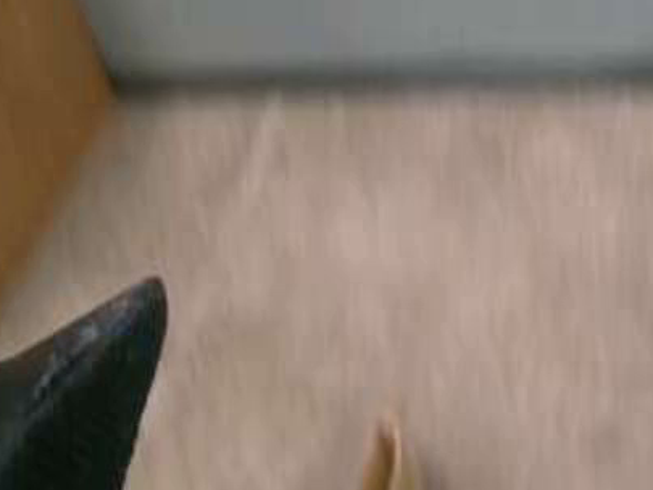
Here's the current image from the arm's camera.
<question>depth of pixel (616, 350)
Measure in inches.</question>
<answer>around 18.6 inches</answer>
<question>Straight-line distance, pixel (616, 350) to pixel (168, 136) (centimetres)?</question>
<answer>around 45.7 centimetres</answer>
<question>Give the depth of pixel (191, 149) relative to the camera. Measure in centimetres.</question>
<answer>around 74.8 centimetres</answer>
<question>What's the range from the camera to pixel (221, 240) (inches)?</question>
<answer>around 26.1 inches</answer>
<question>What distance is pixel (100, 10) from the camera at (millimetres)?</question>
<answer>around 775 millimetres</answer>
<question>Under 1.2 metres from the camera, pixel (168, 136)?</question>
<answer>yes</answer>
